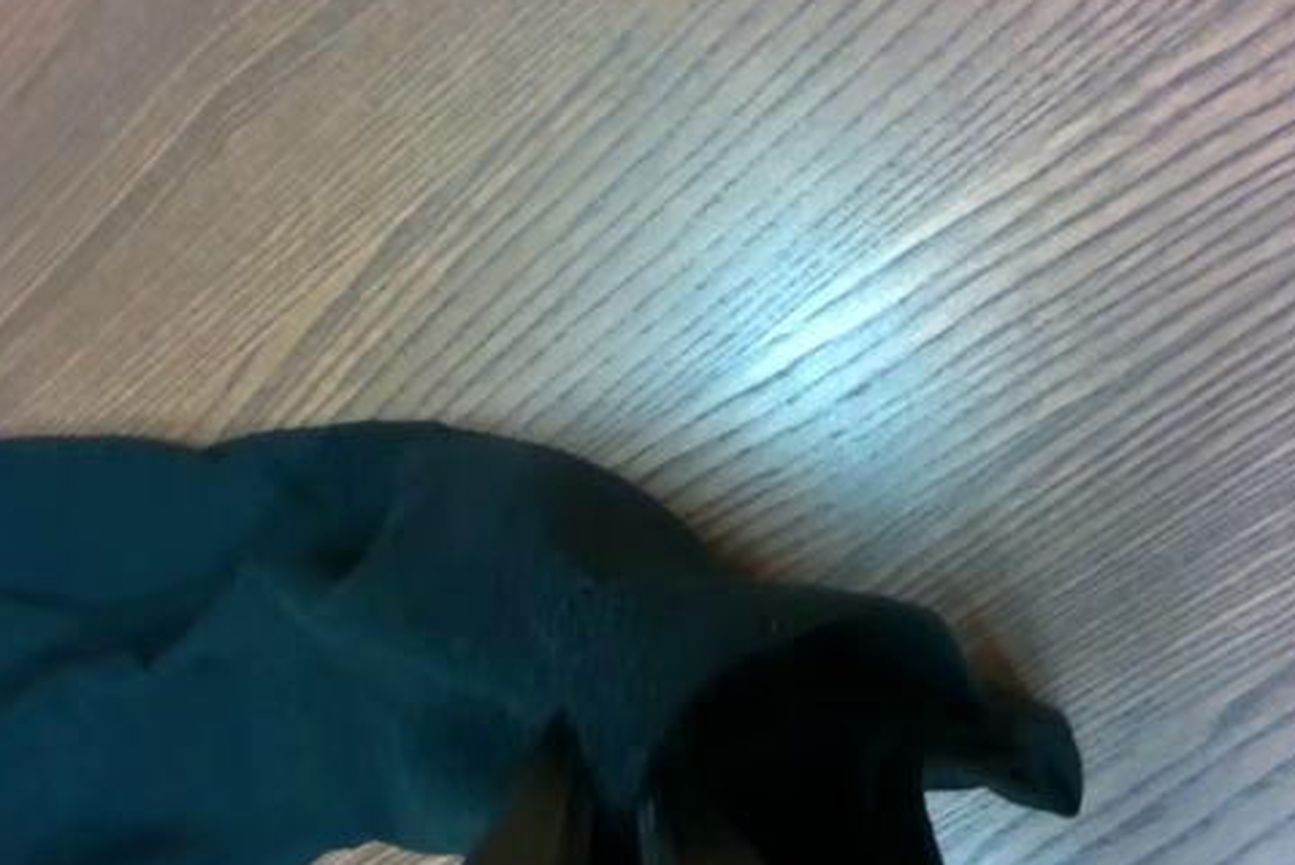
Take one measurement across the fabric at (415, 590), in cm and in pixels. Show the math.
True size ≈ 15.5 cm
Edges: (414, 423), (417, 846)
Size in pixels = √((417 - 414)² + (846 - 423)²) = 423 px
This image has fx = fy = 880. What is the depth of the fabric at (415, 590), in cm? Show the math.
Depth = focal length × true size / size in pixels = 880 × 15.5 / 423 = 32.2 cm
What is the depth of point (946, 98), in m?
0.278
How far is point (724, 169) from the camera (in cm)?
29.9
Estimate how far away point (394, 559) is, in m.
0.316
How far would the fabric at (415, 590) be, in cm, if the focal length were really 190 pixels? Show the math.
Depth = focal length × true size / size in pixels = 190 × 15.5 / 423 = 7.0 cm
